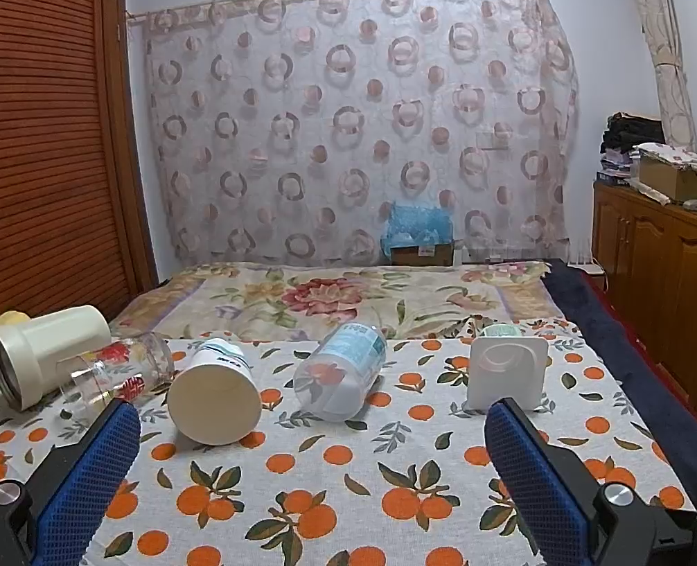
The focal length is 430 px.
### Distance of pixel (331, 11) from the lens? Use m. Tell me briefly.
Depth: 1.88 m.

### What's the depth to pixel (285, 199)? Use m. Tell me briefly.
Around 2.24 m.

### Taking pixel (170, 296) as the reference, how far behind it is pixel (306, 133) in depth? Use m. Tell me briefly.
0.84 m, approximately.

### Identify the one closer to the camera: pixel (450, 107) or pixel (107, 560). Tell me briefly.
Pixel (107, 560).

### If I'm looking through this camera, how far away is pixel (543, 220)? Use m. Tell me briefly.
Maybe 2.05 m.

